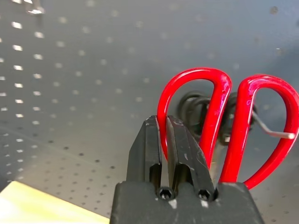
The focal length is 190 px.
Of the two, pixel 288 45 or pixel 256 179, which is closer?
pixel 256 179

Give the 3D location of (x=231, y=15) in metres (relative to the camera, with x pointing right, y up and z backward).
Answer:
(0.069, 0.079, -0.150)

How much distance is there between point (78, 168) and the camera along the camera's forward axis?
0.279 m

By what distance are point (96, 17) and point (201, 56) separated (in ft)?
0.343

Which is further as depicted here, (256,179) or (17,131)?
(17,131)

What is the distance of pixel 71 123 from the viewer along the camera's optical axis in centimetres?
23.8

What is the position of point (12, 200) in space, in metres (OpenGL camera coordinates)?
(-0.231, -0.153, -0.308)

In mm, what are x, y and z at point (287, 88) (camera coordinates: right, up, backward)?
(74, 12, -96)

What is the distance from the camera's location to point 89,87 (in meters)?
0.206

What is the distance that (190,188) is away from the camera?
6.2cm

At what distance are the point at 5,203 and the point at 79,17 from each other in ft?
1.069

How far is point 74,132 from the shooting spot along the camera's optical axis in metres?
0.245

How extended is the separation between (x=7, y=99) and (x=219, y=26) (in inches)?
10.39

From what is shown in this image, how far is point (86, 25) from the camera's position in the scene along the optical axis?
0.174 meters

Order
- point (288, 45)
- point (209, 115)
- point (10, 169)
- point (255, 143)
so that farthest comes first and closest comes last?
point (10, 169) > point (255, 143) > point (288, 45) > point (209, 115)

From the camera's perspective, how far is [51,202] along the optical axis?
32.5 cm

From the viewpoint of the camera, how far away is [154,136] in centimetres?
9.6

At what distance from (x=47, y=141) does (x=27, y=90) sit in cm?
8.1

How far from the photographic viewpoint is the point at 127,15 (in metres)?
0.164

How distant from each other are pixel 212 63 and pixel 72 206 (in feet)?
1.108

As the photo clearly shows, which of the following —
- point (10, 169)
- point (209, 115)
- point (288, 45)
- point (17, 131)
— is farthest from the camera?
point (10, 169)

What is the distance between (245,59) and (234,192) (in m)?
0.141

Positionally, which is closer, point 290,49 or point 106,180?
point 290,49
